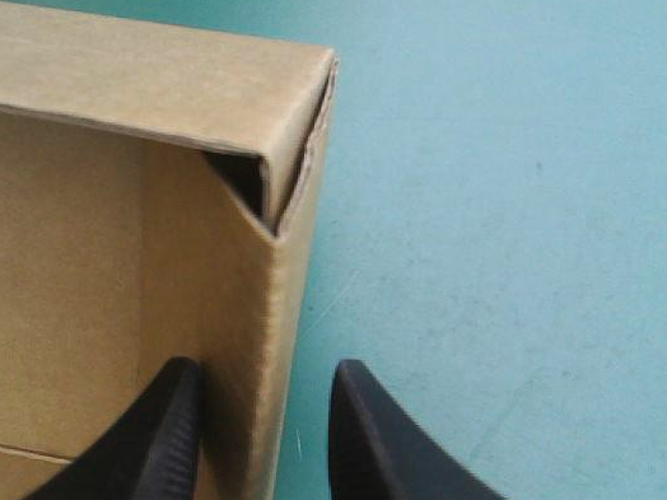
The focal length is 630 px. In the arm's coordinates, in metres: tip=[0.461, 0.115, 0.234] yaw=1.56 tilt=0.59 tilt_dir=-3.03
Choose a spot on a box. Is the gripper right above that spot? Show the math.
Box: at (120, 216)
Going straight down, the gripper lands at: (265, 404)
Gap right in the picture ≈ -0.048 m
Gap up in the picture ≈ 0.051 m
Picture right, in the arm's axes = (cos(yaw), sin(yaw)) = (cos(1.56), sin(1.56)) = (0.011, 1.000)
Picture up, in the arm's axes = (-sin(yaw), cos(yaw)) = (-1.000, 0.011)
Move = gap right × picture right + gap up × picture up = -0.048 × (0.011, 1.000) + 0.051 × (-1.000, 0.011) = (-0.052, -0.047) m
New position = tip + move = (0.461, 0.115) + (-0.052, -0.047) = (0.409, 0.068) m
Distance to move = √((-0.052)² + (-0.047)²) = 0.070 m
Lined up (within 0.02 m)? 0.070 ≥ 0.02, so no
